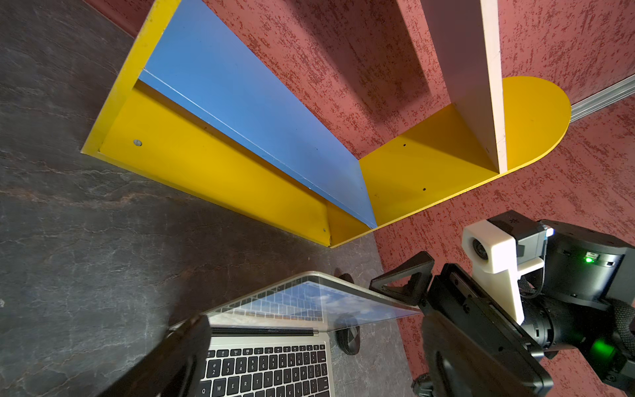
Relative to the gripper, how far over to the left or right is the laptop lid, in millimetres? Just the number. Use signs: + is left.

1

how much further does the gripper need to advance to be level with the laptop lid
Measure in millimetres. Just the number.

88

